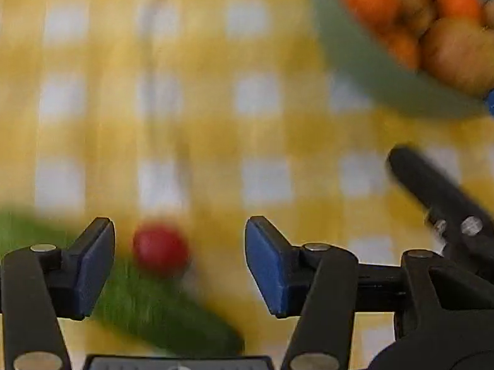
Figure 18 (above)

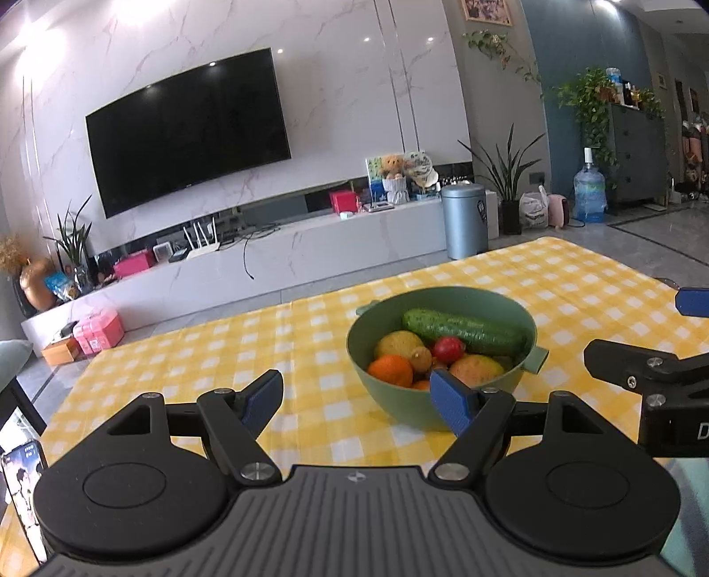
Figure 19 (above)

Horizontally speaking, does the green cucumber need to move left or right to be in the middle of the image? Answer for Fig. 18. Right
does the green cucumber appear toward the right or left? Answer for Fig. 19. Right
